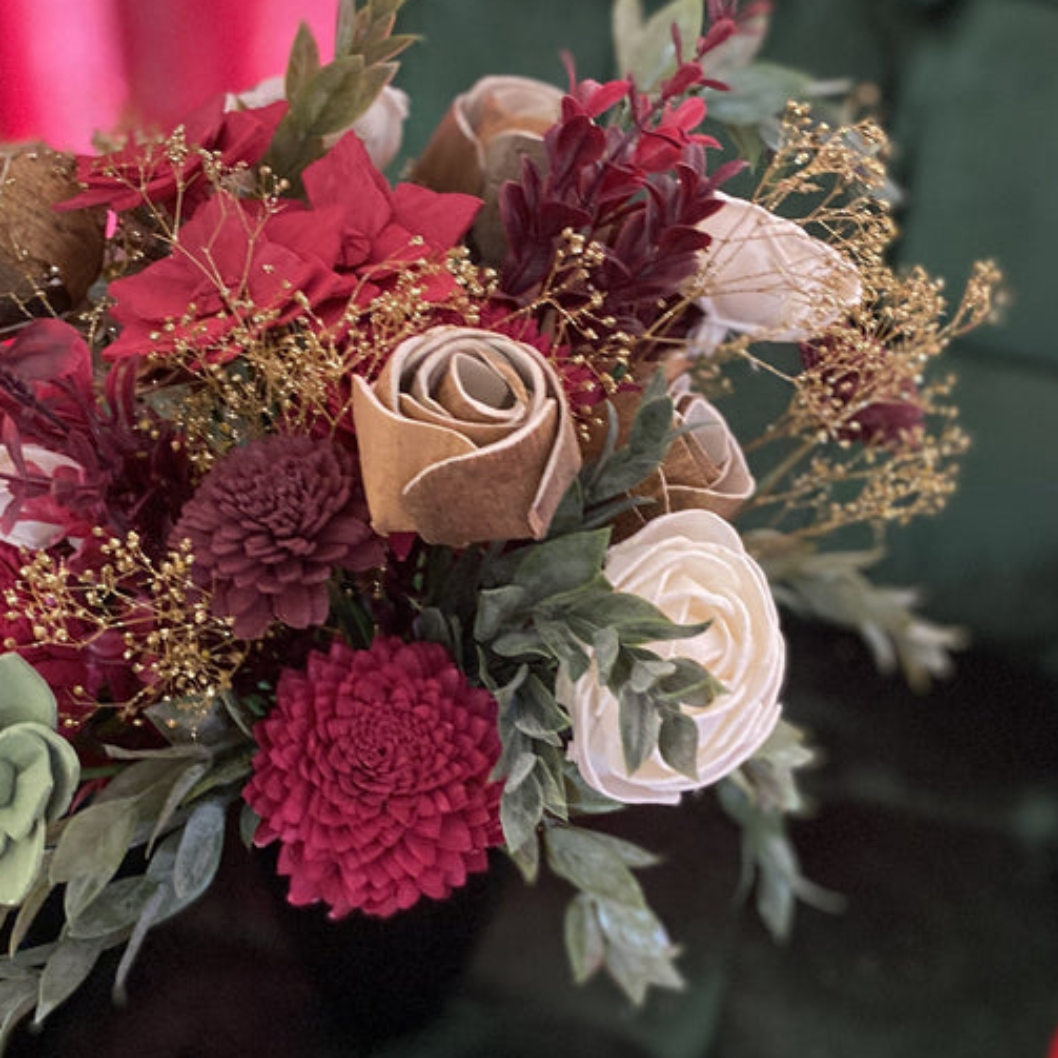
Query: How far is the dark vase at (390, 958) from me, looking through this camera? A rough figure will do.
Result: 57 centimeters
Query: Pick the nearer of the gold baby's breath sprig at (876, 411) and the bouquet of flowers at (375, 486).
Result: the bouquet of flowers
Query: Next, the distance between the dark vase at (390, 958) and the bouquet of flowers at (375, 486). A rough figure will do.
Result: 21 centimeters
